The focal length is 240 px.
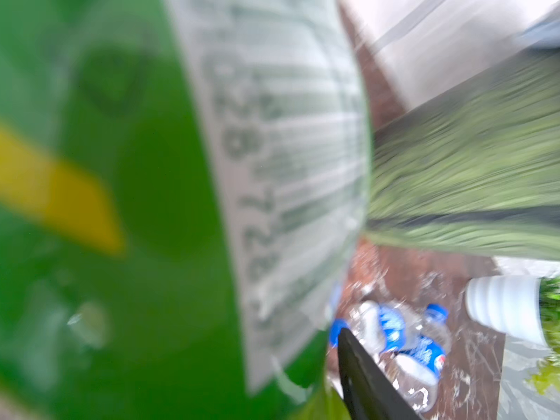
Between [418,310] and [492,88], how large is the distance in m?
0.367

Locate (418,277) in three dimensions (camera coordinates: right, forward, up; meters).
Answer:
(0.267, 0.472, -0.121)

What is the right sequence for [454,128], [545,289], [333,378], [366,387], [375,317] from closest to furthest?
1. [366,387]
2. [333,378]
3. [454,128]
4. [375,317]
5. [545,289]

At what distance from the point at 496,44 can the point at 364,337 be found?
1.626ft

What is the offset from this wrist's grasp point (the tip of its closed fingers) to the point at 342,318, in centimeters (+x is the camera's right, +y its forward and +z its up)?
(9.4, 25.1, -9.6)

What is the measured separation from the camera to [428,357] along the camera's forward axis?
0.367 metres

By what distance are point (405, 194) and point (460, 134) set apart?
0.081 metres

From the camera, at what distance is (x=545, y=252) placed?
243 mm

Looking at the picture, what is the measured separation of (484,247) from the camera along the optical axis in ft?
0.911

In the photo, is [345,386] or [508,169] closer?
[345,386]

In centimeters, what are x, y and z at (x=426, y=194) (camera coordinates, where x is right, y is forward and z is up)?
(16.8, 28.1, 1.7)

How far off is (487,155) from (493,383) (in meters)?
0.674

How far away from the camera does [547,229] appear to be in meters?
0.216

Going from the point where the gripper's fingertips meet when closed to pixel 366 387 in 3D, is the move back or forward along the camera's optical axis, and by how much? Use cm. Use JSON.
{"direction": "back", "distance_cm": 2.8}

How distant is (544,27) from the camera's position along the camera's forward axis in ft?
0.735

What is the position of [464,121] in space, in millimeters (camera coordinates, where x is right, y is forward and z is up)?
(185, 247, 83)

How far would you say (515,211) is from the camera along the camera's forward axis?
0.226 metres

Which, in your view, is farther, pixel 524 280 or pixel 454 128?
pixel 524 280

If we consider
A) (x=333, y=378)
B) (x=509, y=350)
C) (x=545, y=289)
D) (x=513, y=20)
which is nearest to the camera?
(x=333, y=378)

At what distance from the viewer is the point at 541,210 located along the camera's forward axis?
212 mm

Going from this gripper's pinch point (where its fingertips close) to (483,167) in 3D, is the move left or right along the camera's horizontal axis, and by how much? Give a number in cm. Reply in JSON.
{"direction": "right", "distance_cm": 19.6}

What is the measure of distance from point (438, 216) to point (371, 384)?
268 millimetres

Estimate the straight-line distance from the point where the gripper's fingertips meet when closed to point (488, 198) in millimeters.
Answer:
256

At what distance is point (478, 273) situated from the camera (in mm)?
628

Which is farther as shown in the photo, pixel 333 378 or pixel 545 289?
pixel 545 289

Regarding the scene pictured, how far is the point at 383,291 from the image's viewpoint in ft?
1.331

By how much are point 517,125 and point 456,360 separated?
507 millimetres
